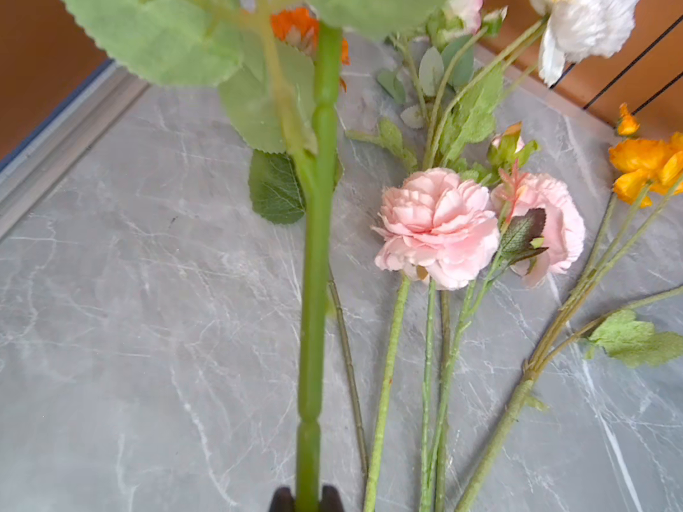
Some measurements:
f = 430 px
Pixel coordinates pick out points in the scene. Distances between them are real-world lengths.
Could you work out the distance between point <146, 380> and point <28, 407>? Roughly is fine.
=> 7 centimetres
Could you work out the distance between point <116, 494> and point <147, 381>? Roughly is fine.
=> 6 centimetres
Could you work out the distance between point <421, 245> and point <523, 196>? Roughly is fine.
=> 11 centimetres
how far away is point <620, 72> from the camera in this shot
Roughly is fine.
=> 42 centimetres
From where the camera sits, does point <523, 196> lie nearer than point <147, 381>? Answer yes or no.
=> No
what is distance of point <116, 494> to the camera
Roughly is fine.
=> 23 centimetres
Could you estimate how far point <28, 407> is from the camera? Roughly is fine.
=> 23 centimetres
